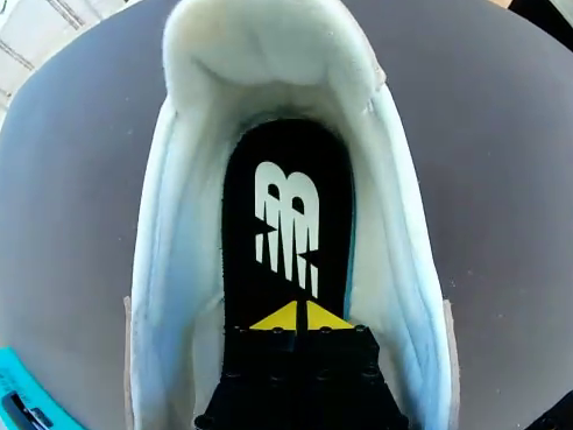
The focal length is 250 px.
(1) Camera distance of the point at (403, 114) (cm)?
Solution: 14.7
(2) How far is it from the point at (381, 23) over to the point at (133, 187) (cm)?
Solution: 25.4
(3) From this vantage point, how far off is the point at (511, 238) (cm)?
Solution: 12.3
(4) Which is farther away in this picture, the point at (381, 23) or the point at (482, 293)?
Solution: point at (381, 23)
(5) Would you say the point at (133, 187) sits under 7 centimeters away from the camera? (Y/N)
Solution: N
